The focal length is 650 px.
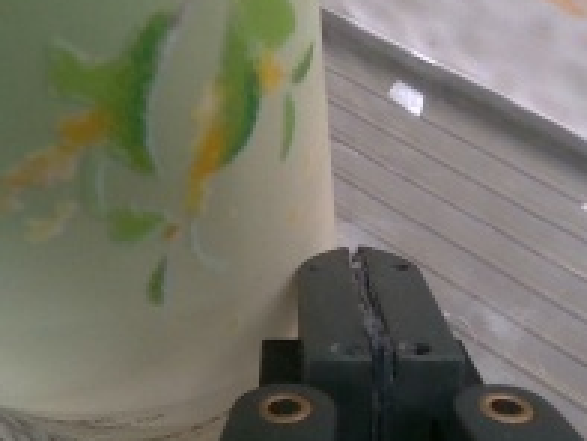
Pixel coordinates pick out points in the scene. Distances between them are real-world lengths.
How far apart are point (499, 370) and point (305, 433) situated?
106mm

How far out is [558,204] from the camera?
0.178 metres

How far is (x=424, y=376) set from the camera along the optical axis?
7.9 cm

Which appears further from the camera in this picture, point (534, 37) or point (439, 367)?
point (534, 37)

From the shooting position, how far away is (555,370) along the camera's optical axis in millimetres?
157

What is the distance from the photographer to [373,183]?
0.187 m

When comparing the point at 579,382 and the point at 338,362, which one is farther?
the point at 579,382

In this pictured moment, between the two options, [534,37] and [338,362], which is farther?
[534,37]

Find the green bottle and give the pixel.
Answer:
[10, 132]

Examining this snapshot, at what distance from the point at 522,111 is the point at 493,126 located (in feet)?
0.034

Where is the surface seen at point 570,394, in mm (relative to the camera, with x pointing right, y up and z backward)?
(67, -42, -154)

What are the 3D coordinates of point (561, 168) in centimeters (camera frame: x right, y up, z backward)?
(7.6, 1.5, -18.3)

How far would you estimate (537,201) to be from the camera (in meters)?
0.179

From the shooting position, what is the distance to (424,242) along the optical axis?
177 millimetres

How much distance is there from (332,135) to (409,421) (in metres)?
0.128

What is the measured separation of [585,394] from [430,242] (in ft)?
0.178

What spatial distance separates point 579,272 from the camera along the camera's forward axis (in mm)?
169

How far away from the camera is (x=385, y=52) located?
20.9cm
